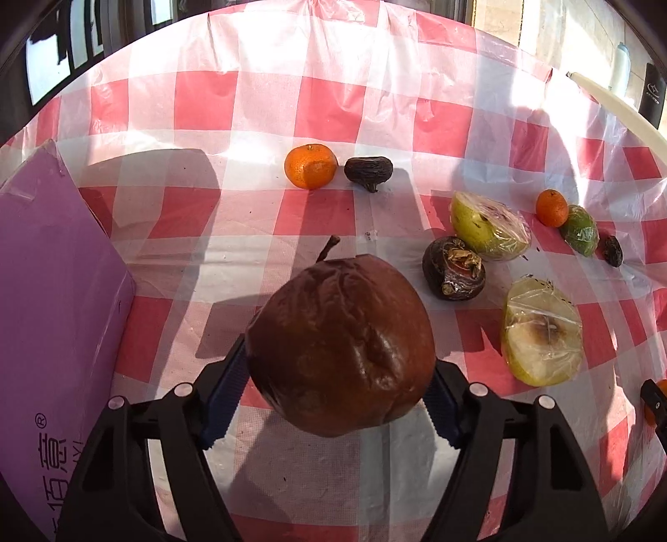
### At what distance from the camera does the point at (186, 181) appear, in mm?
Close to 193 millimetres.

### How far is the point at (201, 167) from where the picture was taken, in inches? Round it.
Depth: 8 inches.

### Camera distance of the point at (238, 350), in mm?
It's 93 millimetres away.

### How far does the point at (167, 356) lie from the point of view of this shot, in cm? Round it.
Roughly 12 centimetres from the viewpoint.

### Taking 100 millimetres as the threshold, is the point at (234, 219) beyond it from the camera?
yes

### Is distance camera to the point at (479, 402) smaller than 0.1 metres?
yes

